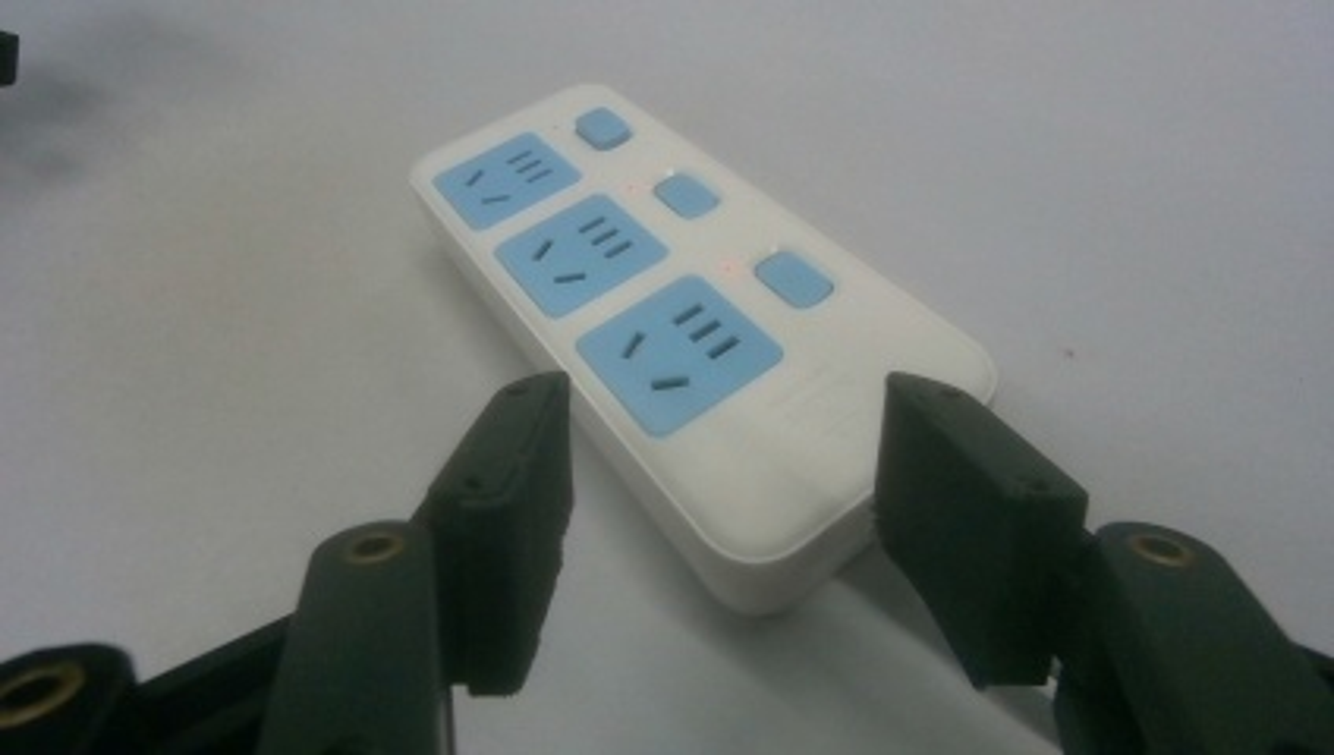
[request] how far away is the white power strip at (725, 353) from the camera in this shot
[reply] Approximately 0.145 meters.
